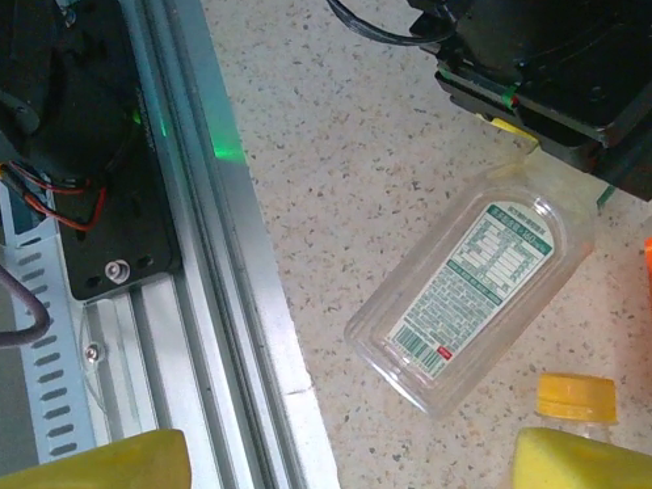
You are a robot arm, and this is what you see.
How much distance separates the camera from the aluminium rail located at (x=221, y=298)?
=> Close to 29.7 cm.
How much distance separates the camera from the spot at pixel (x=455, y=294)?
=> Close to 20.3 cm.
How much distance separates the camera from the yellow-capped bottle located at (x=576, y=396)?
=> Close to 19.6 cm.
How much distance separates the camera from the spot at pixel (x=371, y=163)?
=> Close to 28.5 cm.
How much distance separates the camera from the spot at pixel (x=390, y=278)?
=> Close to 25.9 cm.
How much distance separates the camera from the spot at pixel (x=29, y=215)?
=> Close to 34.1 cm.
